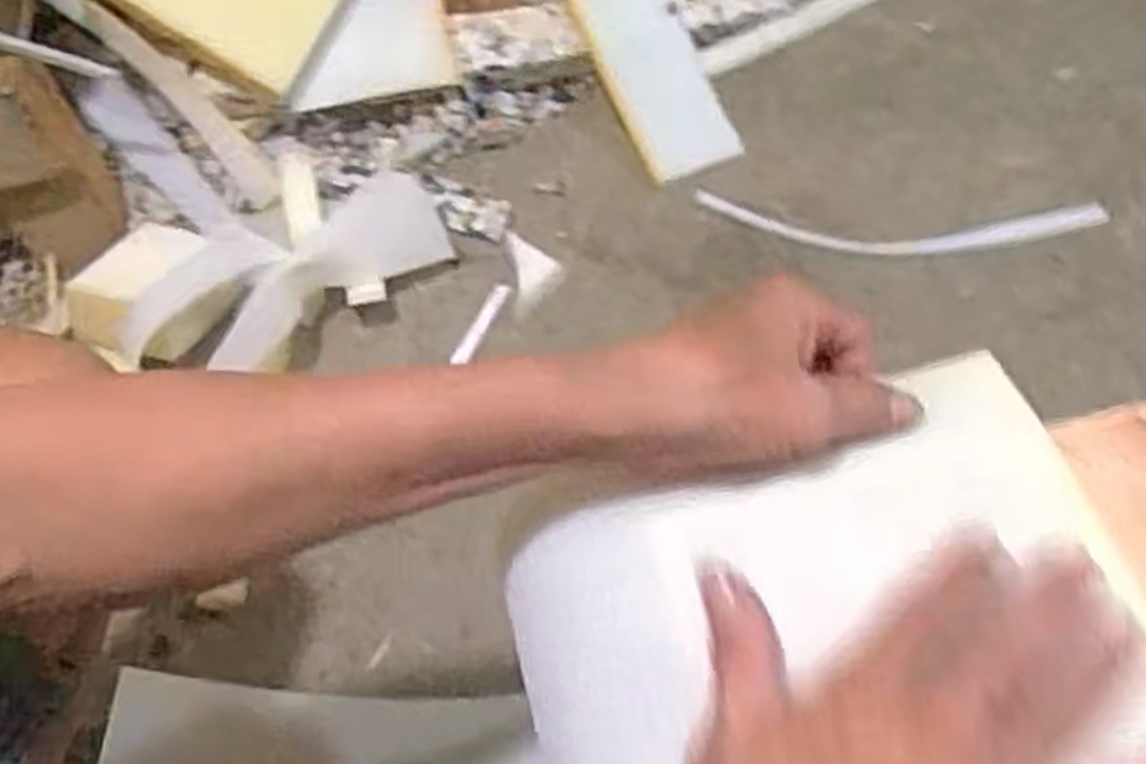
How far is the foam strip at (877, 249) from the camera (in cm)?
88.9
